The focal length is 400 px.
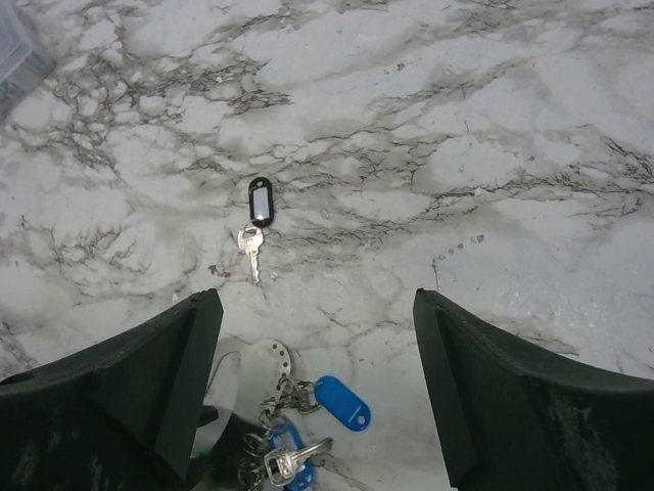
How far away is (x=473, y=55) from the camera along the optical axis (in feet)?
1.085

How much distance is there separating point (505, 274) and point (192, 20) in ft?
1.364

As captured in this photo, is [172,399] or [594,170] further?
[594,170]

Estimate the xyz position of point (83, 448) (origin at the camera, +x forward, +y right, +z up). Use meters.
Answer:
(0.068, -0.043, -0.035)

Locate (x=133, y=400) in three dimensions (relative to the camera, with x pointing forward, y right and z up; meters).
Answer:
(0.085, -0.042, -0.033)

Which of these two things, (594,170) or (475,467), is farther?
(594,170)

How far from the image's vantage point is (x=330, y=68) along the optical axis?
1.215 feet

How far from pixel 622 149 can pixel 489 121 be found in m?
0.094

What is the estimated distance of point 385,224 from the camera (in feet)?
1.059

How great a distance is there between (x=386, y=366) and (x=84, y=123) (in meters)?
0.429

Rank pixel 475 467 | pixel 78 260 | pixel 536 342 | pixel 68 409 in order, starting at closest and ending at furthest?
pixel 68 409, pixel 475 467, pixel 536 342, pixel 78 260

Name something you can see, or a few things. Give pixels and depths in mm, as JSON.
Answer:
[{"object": "dark tag", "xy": [261, 202], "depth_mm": 359}]

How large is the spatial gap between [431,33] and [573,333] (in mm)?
269

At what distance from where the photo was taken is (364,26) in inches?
14.54

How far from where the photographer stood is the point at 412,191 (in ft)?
1.056

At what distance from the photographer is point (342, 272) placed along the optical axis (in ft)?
1.066

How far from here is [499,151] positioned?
0.308 m

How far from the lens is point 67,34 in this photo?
0.499 m
